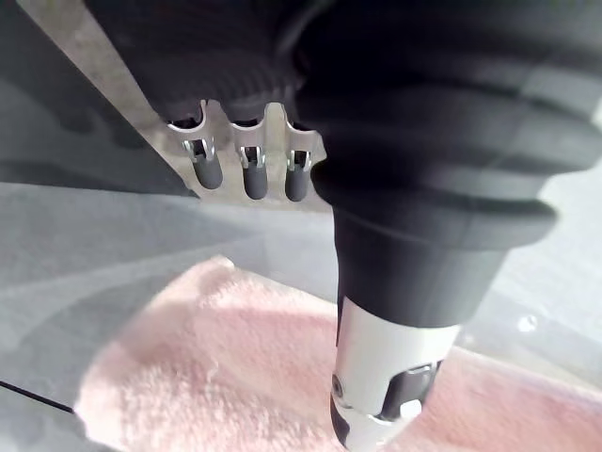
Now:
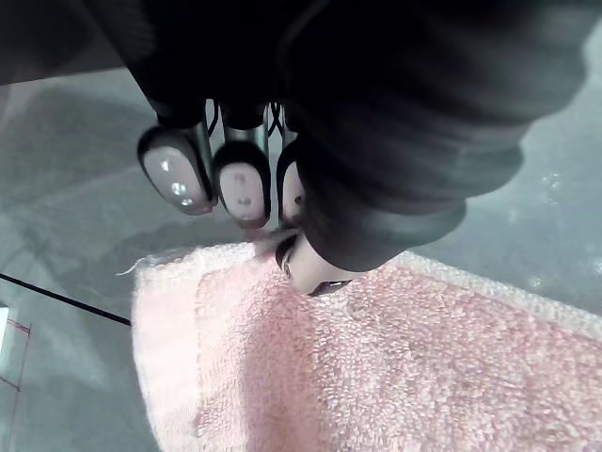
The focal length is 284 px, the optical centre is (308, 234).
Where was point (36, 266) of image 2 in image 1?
out of view
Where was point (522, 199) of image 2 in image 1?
hidden
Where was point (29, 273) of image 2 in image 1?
out of view
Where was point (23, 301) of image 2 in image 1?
out of view
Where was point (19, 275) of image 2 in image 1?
out of view
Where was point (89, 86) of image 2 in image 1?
[77, 202]
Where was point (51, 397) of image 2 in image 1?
out of view
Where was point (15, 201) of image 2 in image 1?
out of view
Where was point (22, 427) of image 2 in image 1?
out of view
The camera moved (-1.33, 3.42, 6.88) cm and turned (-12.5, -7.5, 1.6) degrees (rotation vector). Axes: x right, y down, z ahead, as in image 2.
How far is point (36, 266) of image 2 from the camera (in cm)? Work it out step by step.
Same point in image 1: out of view, so can't triangulate
Depth by eye ≈ 24.8 cm
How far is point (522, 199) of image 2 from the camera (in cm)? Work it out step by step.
Same point in image 1: hidden, so can't triangulate
Depth by eye ≈ 15.3 cm
